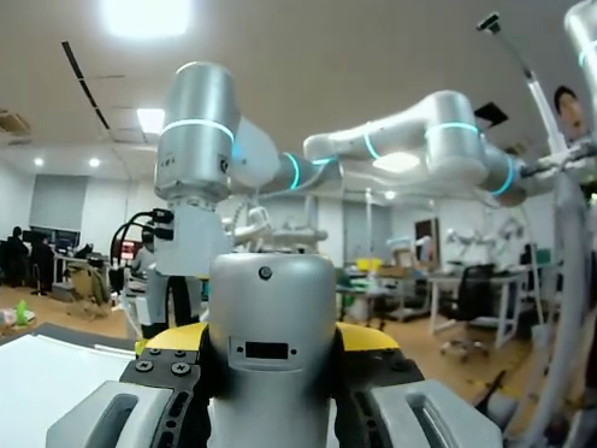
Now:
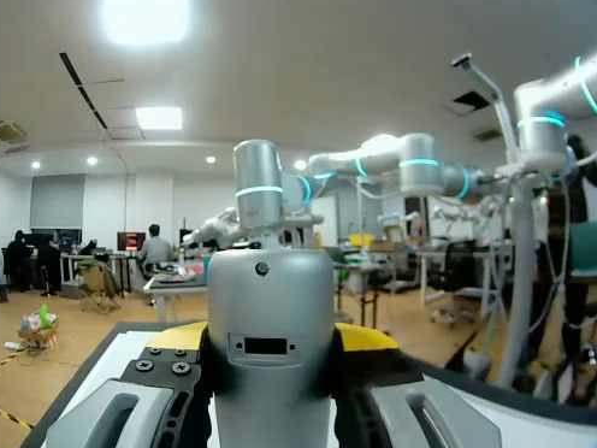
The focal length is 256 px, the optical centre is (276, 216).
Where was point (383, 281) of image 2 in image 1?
[390, 308]
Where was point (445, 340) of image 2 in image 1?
[457, 375]
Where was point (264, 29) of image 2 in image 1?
[269, 24]
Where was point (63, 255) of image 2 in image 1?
[57, 256]
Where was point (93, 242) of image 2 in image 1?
[89, 246]
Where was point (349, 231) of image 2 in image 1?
[356, 255]
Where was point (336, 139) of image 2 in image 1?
hidden
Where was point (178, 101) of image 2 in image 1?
hidden
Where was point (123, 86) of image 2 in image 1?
[124, 83]
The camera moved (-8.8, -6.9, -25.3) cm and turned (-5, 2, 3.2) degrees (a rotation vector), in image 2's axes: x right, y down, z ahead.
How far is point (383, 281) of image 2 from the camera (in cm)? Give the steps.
In image 1: (390, 308)
Lens distortion: too large to triangulate
Depth by eye ≈ 405.5 cm
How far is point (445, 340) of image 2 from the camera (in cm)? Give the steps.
In image 1: (457, 375)
Lens distortion: too large to triangulate
Depth by eye ≈ 173.7 cm
